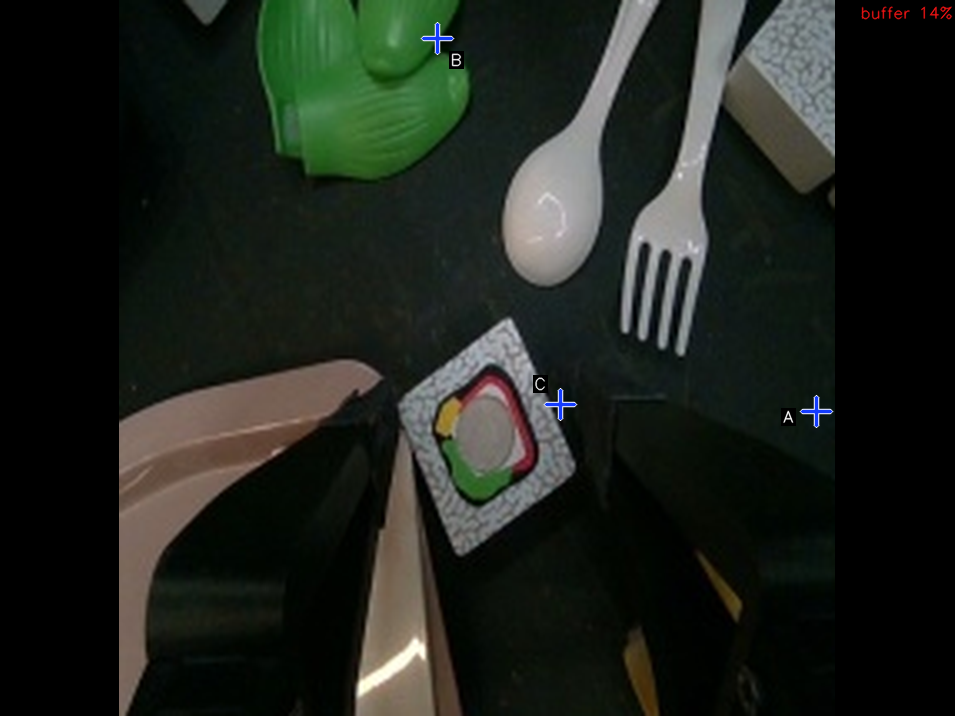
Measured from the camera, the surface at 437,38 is 0.17m away.
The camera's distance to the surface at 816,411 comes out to 0.15m.
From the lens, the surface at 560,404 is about 0.16m away.
